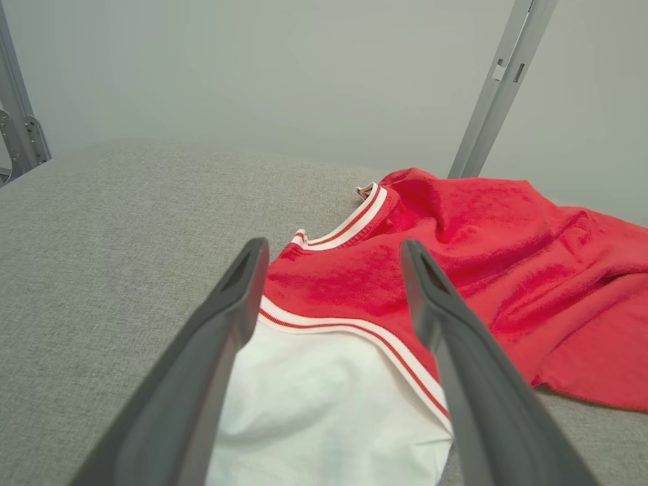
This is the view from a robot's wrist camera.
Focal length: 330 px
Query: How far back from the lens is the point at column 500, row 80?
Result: about 63.6 centimetres
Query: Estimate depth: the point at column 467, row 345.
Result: about 7.0 centimetres
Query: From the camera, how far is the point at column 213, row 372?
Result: about 6.8 centimetres
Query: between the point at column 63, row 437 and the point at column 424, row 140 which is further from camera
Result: the point at column 424, row 140
